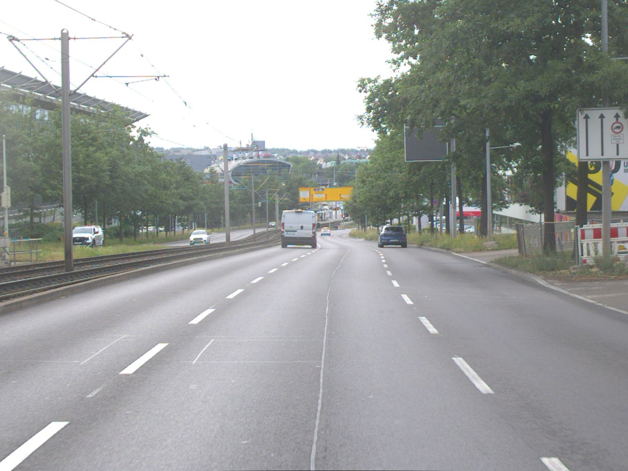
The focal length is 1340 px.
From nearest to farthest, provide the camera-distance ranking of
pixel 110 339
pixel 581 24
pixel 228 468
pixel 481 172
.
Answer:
pixel 228 468
pixel 110 339
pixel 581 24
pixel 481 172

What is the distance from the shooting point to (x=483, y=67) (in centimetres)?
3541

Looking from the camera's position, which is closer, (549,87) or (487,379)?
(487,379)

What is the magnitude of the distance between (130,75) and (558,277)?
53.9 feet

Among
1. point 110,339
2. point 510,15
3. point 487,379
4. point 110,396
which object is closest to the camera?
point 110,396

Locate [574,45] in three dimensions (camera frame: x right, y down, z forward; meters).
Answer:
(7.03, -5.09, 36.25)

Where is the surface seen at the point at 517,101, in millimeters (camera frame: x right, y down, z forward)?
(4900, -3205, 32243)

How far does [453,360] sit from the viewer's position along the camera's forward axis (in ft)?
46.7

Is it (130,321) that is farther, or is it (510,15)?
(510,15)

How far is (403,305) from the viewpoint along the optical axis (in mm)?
22739

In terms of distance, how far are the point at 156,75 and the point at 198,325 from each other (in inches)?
957

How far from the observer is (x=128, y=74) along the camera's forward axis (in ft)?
136

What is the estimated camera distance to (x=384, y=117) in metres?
65.2

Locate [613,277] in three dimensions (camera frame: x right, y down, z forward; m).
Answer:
(6.66, 0.93, 29.84)

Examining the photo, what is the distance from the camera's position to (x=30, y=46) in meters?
41.6

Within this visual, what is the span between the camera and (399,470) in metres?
7.99

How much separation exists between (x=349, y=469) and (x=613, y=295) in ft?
60.4

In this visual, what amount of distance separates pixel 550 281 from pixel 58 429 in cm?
2267

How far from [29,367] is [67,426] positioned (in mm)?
3816

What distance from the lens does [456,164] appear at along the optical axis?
79.1 m

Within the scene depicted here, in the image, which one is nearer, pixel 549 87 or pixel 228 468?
pixel 228 468

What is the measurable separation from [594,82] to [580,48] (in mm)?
1395

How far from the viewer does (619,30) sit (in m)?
34.3
